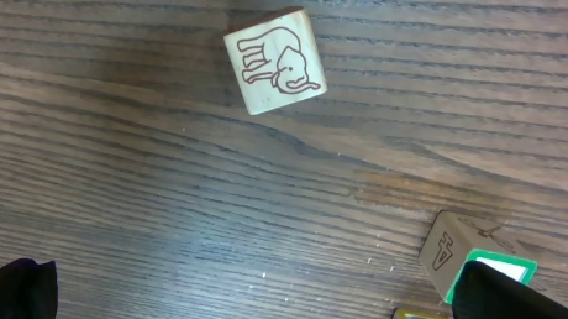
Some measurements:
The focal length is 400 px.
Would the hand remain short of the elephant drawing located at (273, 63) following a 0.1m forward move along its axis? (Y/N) N
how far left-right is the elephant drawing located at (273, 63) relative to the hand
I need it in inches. right by 0.5
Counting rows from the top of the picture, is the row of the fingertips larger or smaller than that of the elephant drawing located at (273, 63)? larger
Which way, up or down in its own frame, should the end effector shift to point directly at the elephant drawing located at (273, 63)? up
